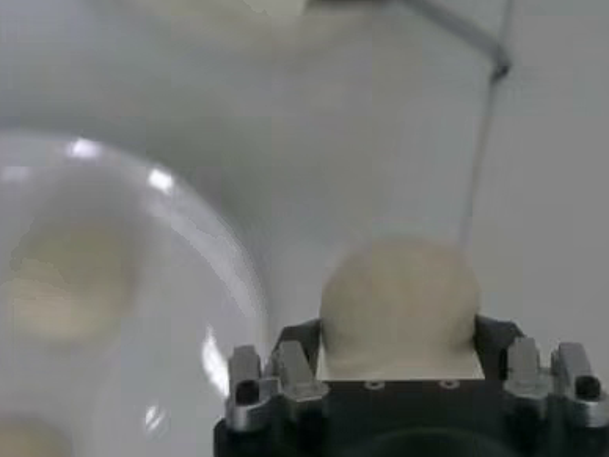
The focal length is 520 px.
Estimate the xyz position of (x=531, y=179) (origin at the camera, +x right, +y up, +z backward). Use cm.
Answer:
(25.3, 5.4, -54.7)

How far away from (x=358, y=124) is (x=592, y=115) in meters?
0.305

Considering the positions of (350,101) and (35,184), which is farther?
(350,101)

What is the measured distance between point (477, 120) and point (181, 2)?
32.5 cm

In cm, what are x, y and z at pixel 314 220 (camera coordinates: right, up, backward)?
(1.1, 0.7, -46.9)

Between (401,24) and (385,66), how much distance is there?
4.9 cm

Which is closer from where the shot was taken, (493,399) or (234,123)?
(493,399)

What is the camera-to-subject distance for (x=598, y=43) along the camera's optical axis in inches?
22.57

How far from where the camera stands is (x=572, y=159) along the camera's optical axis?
22.15 inches

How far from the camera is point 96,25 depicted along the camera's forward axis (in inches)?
15.89

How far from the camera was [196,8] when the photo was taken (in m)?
0.361

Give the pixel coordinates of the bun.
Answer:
(399, 302)

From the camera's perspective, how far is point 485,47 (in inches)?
21.31

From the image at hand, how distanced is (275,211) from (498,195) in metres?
0.244

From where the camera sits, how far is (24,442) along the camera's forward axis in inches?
15.13

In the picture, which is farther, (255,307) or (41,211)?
(255,307)

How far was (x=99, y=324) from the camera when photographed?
0.401 m

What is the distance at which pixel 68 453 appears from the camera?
394mm
